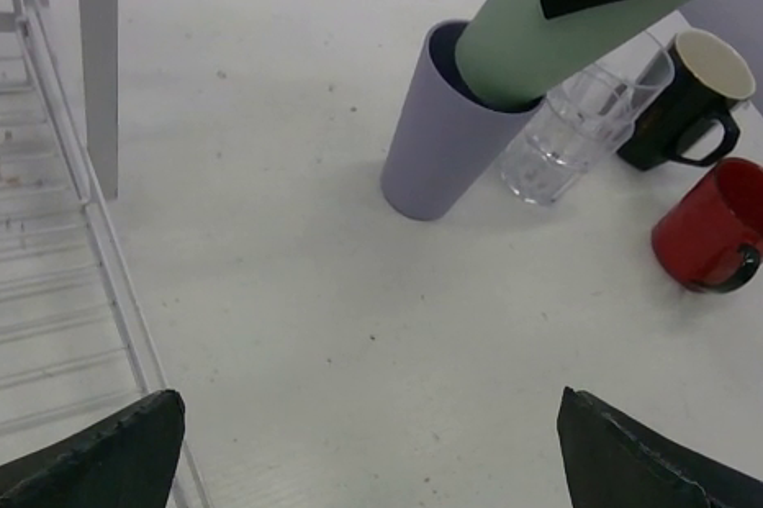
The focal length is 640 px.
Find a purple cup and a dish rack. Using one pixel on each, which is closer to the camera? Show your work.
Purple cup: pixel (449, 136), depth: about 41.0 cm
Dish rack: pixel (9, 336), depth: about 35.7 cm
Depths: 35.7 < 41.0
Closer to the camera: dish rack
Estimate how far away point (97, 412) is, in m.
0.354
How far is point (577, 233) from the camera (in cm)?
55.2
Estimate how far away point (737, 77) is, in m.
0.554
